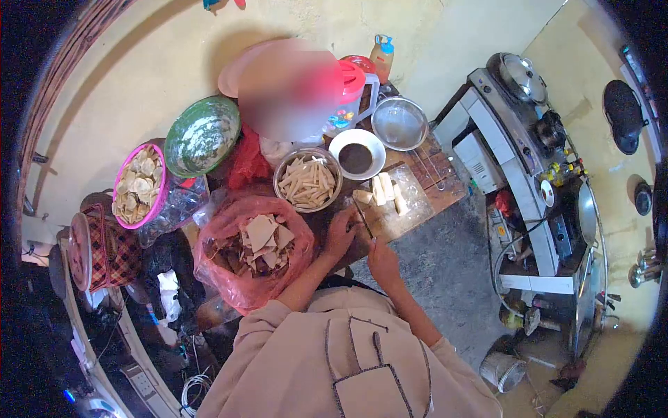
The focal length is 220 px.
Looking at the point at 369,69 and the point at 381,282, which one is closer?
the point at 381,282

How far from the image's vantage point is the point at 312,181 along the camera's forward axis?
0.55 m

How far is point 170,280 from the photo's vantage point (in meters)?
0.43

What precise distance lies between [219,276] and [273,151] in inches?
14.04

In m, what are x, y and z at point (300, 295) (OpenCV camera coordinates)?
(-0.094, 0.189, 0.442)

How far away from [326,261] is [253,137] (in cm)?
37.2

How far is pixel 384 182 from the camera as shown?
585 millimetres

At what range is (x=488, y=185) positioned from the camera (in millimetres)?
1313

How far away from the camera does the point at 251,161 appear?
20.62 inches

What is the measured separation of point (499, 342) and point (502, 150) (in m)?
1.58

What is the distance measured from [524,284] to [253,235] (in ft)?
5.92

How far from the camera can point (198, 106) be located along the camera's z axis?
1.528ft

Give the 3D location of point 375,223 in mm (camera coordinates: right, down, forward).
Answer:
(88, 36, 573)

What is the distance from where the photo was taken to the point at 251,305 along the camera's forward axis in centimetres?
46.7

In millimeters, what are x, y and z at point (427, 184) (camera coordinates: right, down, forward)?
(263, -80, 629)

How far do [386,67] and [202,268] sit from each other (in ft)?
2.74

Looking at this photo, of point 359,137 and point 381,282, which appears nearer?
point 381,282

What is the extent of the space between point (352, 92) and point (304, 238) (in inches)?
14.34

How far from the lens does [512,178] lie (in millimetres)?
953

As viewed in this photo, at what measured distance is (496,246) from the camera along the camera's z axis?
136.0 centimetres
